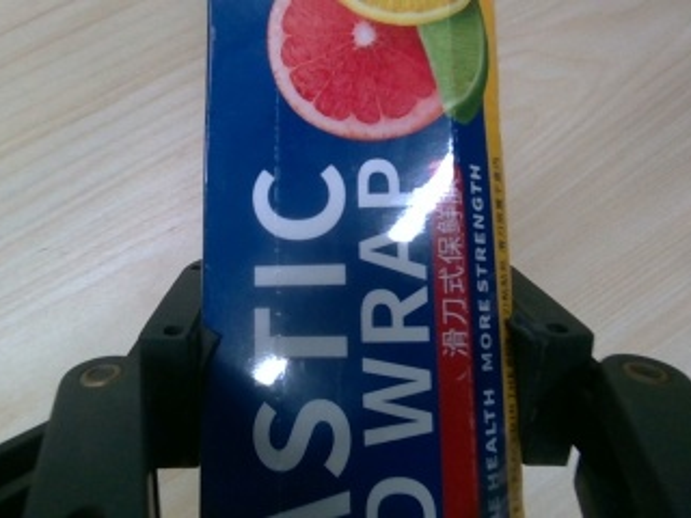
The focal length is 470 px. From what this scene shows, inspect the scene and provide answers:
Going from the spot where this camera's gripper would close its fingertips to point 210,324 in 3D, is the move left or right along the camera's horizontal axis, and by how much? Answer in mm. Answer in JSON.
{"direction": "left", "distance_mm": 20}

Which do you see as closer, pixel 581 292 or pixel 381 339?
pixel 381 339

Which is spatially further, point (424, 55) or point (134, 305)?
point (134, 305)

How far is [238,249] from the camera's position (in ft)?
0.250

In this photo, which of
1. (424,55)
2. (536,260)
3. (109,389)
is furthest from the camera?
(536,260)

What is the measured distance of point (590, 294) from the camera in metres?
0.201

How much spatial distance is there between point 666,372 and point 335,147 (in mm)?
60

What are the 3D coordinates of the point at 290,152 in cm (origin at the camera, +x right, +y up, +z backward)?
(-0.9, 1.8, -7.9)

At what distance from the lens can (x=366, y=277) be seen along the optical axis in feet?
0.251

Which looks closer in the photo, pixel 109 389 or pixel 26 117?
pixel 109 389

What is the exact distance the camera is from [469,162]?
8.2 centimetres

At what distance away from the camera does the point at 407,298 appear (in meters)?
0.077

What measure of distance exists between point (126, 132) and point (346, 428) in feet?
0.466

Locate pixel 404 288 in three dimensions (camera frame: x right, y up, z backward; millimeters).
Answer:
(9, -5, -77)

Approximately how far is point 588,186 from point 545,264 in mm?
38

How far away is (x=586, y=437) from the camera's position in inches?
2.93

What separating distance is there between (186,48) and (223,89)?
110 mm

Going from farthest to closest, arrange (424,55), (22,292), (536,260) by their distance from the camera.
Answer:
(536,260), (22,292), (424,55)

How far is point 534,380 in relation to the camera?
0.076 meters

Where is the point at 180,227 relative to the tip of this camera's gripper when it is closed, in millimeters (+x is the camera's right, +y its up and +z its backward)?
(-59, 19, -53)

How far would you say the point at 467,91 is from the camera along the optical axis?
8.4 cm

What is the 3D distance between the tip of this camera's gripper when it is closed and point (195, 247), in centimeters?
7.7

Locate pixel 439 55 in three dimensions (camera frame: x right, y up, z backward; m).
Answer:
(0.016, 0.036, -0.084)

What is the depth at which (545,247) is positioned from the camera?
7.76 inches

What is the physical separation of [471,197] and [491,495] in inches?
1.85

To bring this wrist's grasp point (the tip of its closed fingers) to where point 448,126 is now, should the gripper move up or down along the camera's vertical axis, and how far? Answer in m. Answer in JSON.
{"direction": "up", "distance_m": 0.030}
